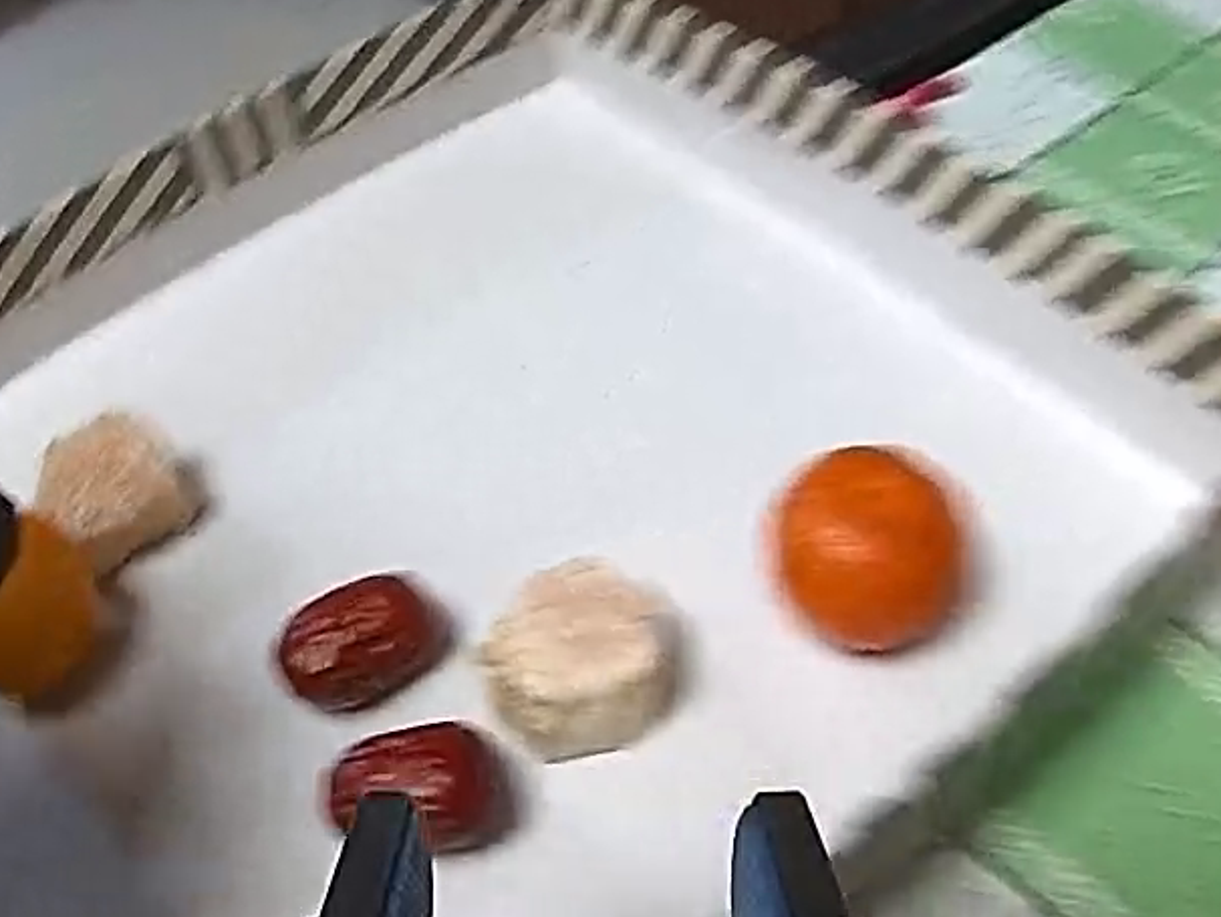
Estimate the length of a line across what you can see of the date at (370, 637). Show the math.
Real span ≈ 2.8 cm
Edges: (286, 684), (432, 603)
Span in the image = √((432 - 286)² + (684 - 603)²) = 167 px
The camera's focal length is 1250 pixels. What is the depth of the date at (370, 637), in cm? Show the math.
Distance from the camera = focal length · real span / span in the image = 1250 · 2.8 / 167 = 21.0 cm
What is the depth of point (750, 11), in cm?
154.0
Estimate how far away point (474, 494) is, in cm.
23.7
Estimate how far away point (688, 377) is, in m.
0.248
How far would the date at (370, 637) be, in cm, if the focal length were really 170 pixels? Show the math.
Distance from the camera = focal length · real span / span in the image = 170 · 2.8 / 167 = 2.9 cm
